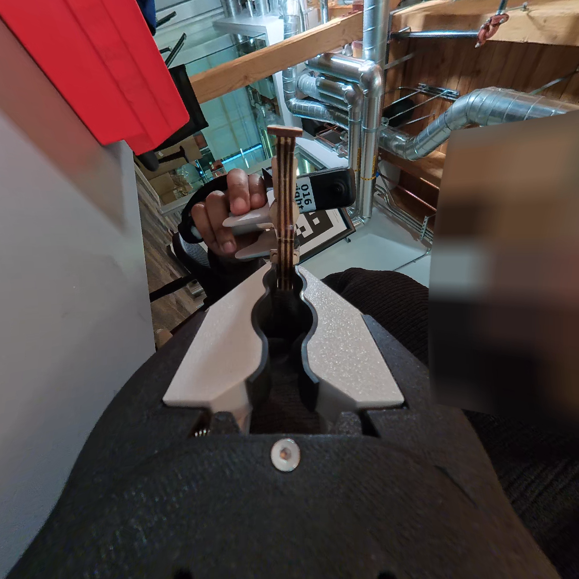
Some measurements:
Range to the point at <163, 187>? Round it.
3.8 metres
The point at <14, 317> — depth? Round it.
0.1 metres
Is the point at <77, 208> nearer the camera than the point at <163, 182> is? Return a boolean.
true
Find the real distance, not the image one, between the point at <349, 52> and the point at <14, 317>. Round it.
3.9 metres
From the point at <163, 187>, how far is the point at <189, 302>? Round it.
2.2 metres
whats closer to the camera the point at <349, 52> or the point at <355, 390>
the point at <355, 390>
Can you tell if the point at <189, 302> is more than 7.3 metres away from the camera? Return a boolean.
false
